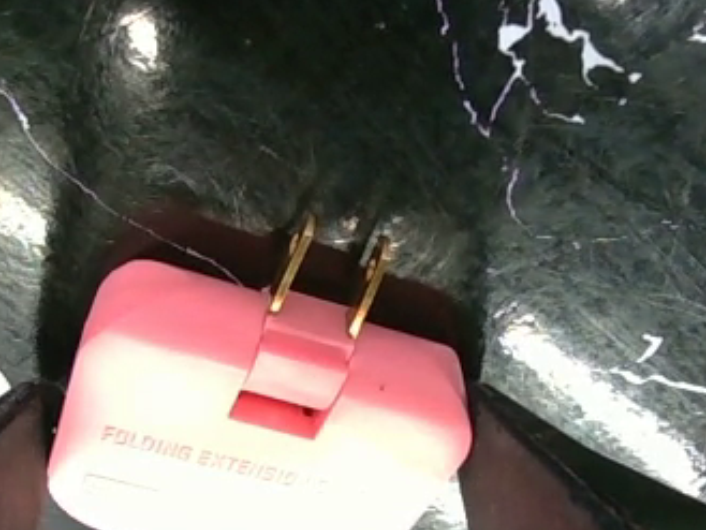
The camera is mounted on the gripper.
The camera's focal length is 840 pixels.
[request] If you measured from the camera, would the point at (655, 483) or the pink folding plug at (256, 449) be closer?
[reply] the point at (655, 483)
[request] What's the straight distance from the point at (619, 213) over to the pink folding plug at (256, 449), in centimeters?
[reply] 7 centimeters
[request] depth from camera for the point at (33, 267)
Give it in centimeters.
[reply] 13 centimeters
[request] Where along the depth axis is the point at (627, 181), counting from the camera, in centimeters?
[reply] 13 centimeters
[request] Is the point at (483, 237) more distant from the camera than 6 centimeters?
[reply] yes
